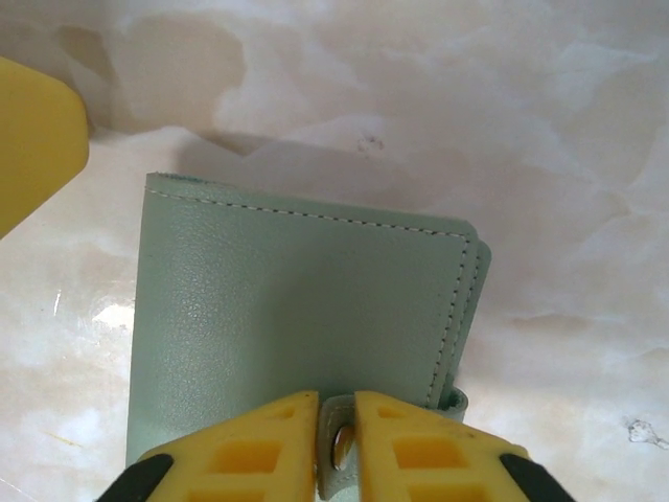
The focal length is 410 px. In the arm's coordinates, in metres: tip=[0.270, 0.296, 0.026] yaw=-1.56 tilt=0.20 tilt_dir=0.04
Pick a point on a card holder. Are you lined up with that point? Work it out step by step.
Card holder: pixel (303, 303)
Where the gripper would land: (337, 410)
Gap right in the picture ≈ -0.007 m
Gap up in the picture ≈ 0.025 m
Picture right, in the arm's axes = (cos(yaw), sin(yaw)) = (cos(-1.56), sin(-1.56)) = (0.011, -1.000)
Picture up, in the arm's axes = (-sin(yaw), cos(yaw)) = (1.000, 0.011)
Move = gap right · picture right + gap up · picture up = -0.007 · (0.011, -1.000) + 0.025 · (1.000, 0.011) = (0.025, 0.007) m
New position = tip + move = (0.270, 0.296) + (0.025, 0.007) = (0.295, 0.303) m
Distance to move = √(0.025² + 0.007²) = 0.026 m
Lined up (within 0.02 m)? 0.026 ≥ 0.02, so no
